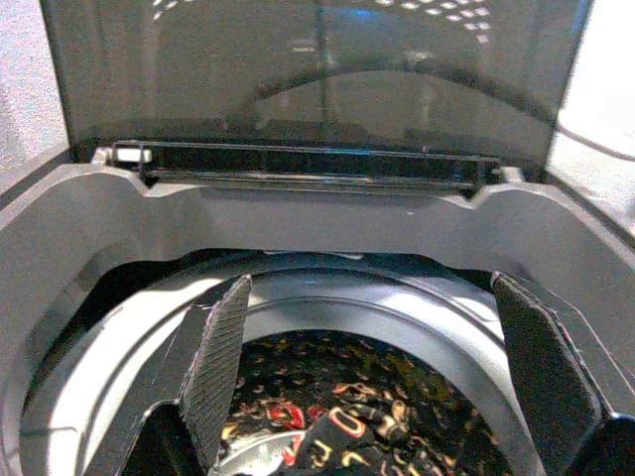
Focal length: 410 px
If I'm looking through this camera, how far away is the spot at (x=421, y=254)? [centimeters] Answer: Maybe 38.9 cm.
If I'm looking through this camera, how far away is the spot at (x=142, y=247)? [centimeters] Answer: Maybe 34.0 cm.
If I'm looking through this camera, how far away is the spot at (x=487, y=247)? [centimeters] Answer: Maybe 36.2 cm.
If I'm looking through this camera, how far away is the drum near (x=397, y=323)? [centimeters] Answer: Maybe 45.3 cm.
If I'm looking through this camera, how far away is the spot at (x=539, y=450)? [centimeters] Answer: Maybe 8.2 cm.
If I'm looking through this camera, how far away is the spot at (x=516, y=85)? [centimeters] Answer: Maybe 33.2 cm.
